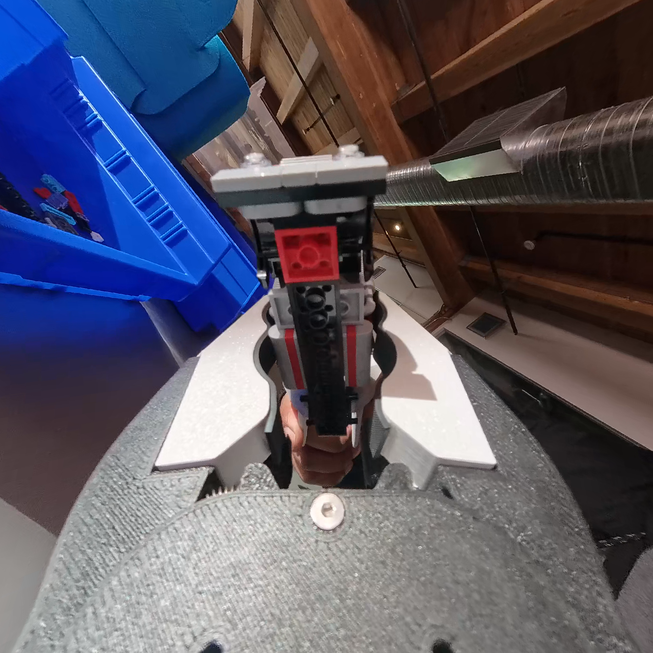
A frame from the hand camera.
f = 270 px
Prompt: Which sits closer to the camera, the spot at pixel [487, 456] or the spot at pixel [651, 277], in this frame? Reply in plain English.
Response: The spot at pixel [487, 456] sits closer.

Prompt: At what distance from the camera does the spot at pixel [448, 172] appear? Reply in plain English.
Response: About 86.2 in.

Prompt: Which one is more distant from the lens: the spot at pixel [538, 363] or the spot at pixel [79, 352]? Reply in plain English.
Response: I think the spot at pixel [538, 363].

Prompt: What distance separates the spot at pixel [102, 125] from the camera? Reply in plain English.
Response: About 10.8 in.

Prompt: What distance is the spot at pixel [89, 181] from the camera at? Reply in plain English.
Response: Depth: 10.7 in.

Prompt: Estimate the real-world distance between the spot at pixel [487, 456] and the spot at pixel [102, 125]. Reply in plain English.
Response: About 16.0 in.

